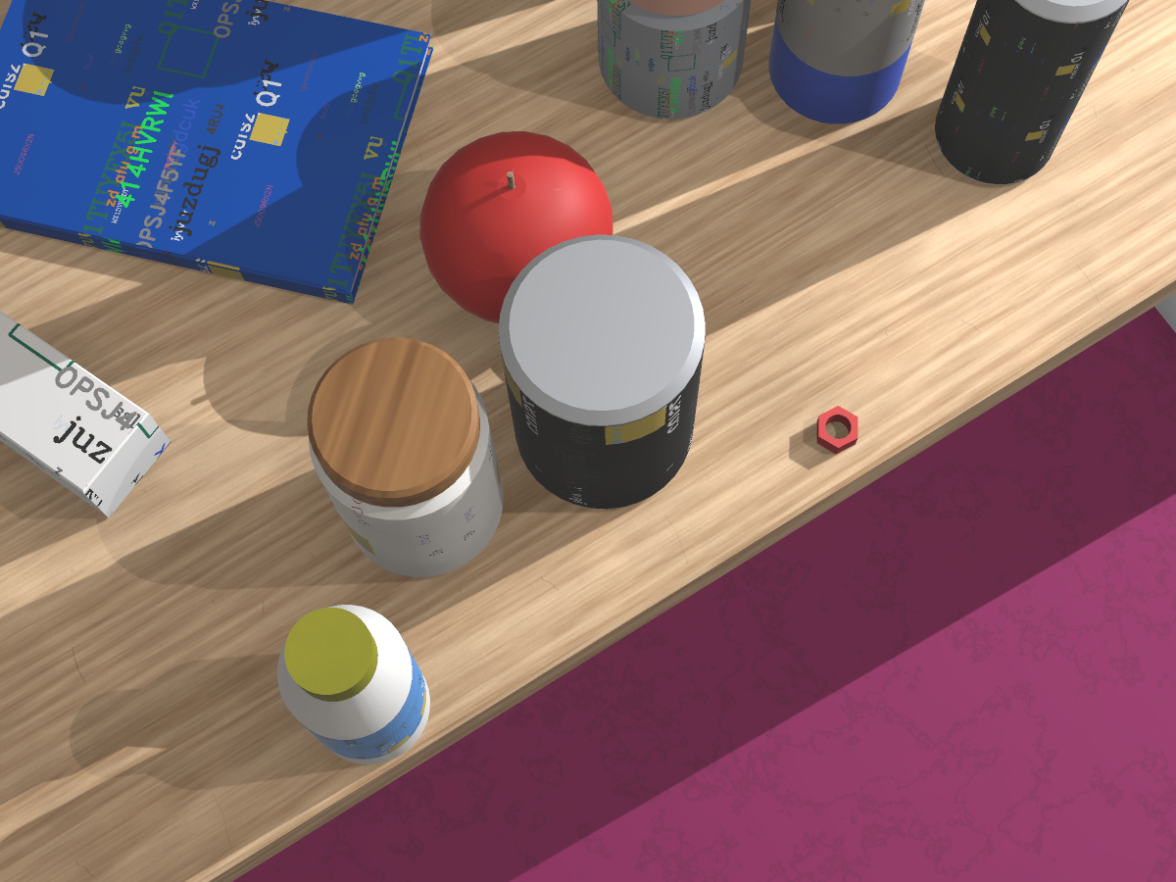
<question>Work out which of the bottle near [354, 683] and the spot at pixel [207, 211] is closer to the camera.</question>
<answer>The bottle near [354, 683]</answer>
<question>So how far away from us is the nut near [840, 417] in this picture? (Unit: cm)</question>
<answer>69.3 centimetres</answer>
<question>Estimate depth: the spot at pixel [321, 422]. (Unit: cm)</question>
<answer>58.7 centimetres</answer>
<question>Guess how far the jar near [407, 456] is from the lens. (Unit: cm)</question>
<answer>58.2 centimetres</answer>
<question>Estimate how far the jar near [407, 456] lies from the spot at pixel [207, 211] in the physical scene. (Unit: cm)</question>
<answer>20.1 centimetres</answer>
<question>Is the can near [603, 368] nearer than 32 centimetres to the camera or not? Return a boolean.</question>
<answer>False</answer>
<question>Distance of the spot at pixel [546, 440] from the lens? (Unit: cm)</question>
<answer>62.2 centimetres</answer>
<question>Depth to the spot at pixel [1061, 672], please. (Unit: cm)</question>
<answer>159.0 centimetres</answer>
